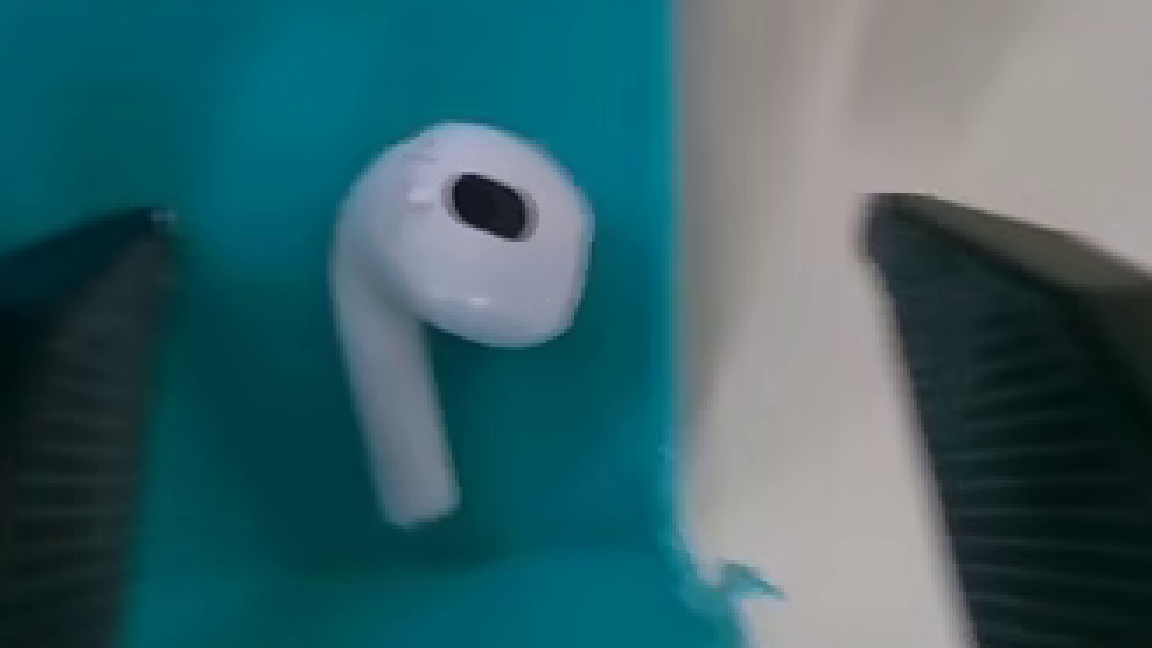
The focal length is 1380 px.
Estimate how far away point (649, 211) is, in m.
0.12
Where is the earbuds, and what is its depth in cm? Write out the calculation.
Location: (453, 253)
Endpoints: (357, 418), (532, 143)
Size in pixels = sqrt((532 - 357)**2 + (418 - 143)**2) = 326 px
True size ~ 2.7 cm
Distance = focal length * true size / size in pixels = 1380 * 2.7 / 326 = 11.4 cm
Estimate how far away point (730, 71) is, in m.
0.12
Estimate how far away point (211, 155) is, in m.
0.11
